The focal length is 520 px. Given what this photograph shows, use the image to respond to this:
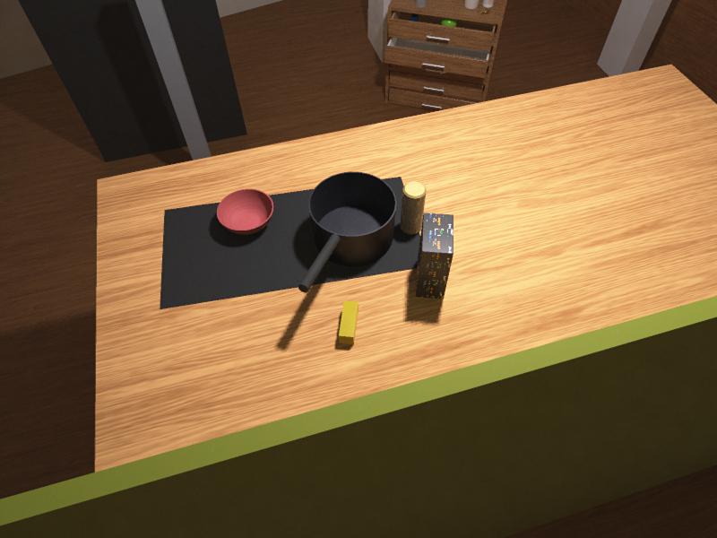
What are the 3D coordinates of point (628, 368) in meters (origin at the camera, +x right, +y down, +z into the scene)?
(0.282, 0.104, 0.541)

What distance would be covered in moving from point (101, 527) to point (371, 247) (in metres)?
0.802

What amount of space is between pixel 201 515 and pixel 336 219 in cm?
86.8

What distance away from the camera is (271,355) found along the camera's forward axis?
42.66 inches

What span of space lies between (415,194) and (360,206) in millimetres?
198

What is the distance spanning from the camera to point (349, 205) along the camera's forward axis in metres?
1.322

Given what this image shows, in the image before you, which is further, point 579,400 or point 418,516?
point 418,516

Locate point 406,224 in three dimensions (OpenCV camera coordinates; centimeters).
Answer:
(11.5, -10.6, 124.0)

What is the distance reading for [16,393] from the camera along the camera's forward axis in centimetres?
201.4

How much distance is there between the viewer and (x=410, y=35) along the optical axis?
2.582 metres

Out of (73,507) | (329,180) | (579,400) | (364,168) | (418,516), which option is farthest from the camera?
(364,168)

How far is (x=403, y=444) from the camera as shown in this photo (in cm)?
52.4

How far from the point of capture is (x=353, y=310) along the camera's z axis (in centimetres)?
110.7

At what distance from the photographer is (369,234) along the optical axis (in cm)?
112.6

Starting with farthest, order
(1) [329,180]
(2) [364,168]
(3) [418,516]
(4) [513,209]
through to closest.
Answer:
(2) [364,168] → (4) [513,209] → (1) [329,180] → (3) [418,516]

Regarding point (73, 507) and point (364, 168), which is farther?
point (364, 168)

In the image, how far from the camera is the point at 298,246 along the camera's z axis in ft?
4.110

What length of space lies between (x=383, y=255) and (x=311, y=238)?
0.182m

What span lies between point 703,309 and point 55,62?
8.671 feet

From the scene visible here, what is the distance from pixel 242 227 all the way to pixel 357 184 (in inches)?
11.93

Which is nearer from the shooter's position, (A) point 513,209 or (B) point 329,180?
(B) point 329,180

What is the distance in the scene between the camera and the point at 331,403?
40.15 inches

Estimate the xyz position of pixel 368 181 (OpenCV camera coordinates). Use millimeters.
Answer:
(25, -210, 1247)
